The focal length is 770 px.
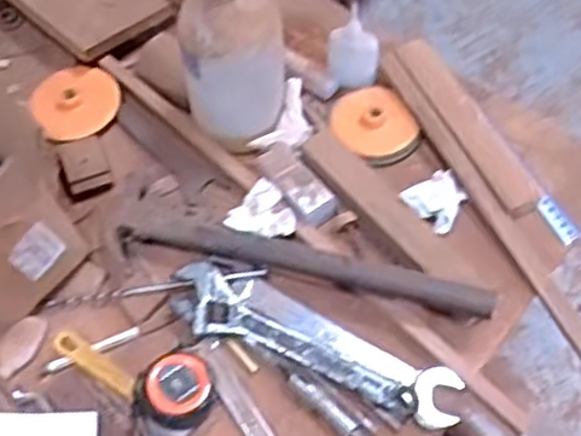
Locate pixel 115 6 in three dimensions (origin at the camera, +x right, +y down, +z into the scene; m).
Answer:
(-0.193, -0.233, 0.853)

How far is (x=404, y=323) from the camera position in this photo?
681 mm

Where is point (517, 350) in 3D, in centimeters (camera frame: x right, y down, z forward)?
(41.1, 24.1, 138.1)

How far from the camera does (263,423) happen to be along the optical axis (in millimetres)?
643

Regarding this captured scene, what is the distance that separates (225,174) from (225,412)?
0.808 feet

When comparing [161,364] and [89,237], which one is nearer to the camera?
[161,364]

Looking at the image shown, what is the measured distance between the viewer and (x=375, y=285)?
68.0 cm

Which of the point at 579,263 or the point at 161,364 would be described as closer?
the point at 161,364

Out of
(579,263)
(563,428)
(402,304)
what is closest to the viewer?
(402,304)

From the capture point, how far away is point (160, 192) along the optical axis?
0.771 m

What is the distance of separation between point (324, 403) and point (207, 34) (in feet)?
1.094

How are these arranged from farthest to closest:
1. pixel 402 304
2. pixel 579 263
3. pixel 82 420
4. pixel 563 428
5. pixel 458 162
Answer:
pixel 579 263 → pixel 563 428 → pixel 458 162 → pixel 402 304 → pixel 82 420

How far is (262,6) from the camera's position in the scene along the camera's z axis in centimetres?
67.0

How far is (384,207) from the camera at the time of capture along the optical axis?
714 millimetres

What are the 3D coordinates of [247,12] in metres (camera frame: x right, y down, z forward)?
(-0.037, -0.177, 0.665)

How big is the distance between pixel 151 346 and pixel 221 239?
113 mm

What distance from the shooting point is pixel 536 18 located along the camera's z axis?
1806 mm

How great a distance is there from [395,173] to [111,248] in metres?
0.304

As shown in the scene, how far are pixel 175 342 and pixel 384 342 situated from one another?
7.36 inches

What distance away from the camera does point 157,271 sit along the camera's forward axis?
0.735 meters

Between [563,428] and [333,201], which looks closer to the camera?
[333,201]

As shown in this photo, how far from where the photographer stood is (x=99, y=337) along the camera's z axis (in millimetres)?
690

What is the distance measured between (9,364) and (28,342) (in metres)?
0.024
